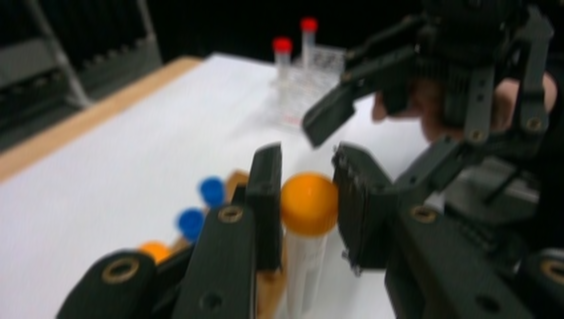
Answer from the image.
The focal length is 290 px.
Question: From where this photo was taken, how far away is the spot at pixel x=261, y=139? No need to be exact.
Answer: 427 mm

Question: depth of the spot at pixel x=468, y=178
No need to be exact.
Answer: 1256 mm

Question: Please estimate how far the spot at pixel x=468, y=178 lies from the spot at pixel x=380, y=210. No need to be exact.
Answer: 1430 mm

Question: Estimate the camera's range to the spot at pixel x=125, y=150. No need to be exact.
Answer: 408 mm

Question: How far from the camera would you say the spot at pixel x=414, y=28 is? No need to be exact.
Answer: 193 mm

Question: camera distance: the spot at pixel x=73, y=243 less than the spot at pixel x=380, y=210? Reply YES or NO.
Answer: NO

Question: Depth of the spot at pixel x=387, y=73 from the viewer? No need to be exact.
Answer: 187 mm

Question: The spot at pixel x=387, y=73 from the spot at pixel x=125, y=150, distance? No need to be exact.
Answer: 367 mm

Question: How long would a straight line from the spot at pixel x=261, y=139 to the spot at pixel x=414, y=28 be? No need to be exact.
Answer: 269 mm

